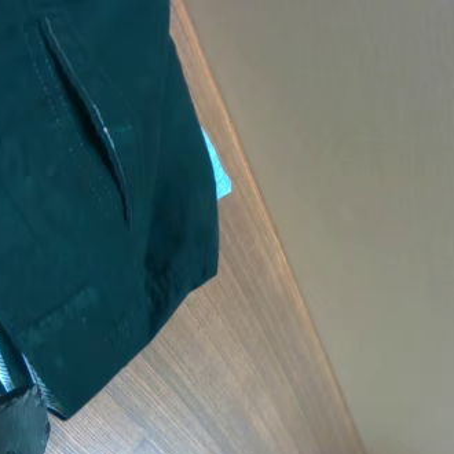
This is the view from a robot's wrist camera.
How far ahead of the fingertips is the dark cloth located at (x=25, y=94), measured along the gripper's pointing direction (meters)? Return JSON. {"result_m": 0.175}
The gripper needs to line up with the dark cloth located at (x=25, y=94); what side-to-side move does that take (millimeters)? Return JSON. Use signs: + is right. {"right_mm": -127}
